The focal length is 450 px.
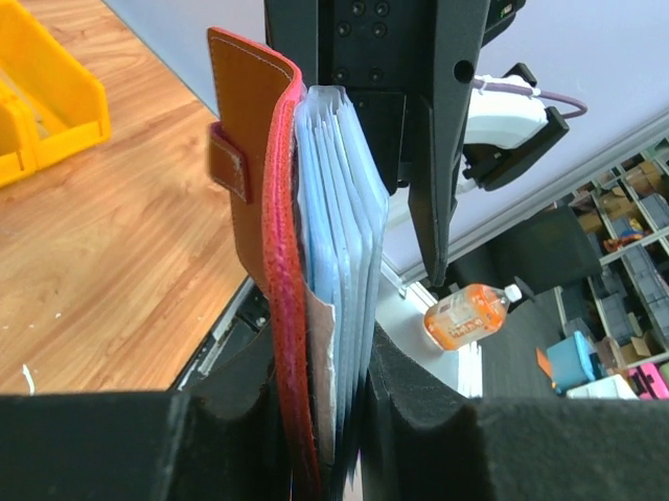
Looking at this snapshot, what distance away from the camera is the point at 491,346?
3.260 m

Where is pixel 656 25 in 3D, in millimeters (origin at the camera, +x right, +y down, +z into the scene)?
(475, -332, 662)

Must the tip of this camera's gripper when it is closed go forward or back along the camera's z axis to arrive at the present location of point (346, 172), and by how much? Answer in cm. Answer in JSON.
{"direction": "back", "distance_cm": 6.1}

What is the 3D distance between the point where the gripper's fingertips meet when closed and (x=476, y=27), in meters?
0.120

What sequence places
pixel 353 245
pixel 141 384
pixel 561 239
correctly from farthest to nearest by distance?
pixel 561 239 → pixel 141 384 → pixel 353 245

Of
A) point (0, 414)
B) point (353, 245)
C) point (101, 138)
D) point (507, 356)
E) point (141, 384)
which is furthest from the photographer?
point (507, 356)

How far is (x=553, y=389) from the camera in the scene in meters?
3.708

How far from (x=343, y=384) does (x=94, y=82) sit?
1.931ft

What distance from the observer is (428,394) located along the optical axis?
0.254 ft

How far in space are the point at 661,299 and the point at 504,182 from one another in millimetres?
4848

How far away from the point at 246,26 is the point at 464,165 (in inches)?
19.84

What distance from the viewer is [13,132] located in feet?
1.490

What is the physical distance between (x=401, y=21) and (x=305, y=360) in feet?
0.516

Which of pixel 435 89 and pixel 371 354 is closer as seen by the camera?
pixel 371 354

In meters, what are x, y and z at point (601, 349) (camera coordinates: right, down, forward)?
(2.481, 0.918, 4.156)

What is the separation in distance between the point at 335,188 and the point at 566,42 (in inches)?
30.68

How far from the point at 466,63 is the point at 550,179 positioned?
2.386ft

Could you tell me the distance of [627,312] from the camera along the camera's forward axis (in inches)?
177.33

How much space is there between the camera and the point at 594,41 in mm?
691

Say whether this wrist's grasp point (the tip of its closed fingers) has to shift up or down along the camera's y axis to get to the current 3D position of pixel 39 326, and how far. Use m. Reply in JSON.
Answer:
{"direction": "down", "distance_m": 0.054}

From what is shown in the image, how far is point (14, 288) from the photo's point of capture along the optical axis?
43.7cm

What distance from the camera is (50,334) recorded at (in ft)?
1.441

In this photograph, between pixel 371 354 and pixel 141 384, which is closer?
pixel 371 354

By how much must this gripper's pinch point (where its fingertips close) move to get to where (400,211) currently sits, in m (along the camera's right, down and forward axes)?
(0.090, -0.072, 0.457)

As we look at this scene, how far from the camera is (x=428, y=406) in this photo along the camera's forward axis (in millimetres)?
70

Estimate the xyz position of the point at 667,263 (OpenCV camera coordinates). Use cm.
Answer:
(341.6, 13.5, 458.9)

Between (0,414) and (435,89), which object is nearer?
(0,414)
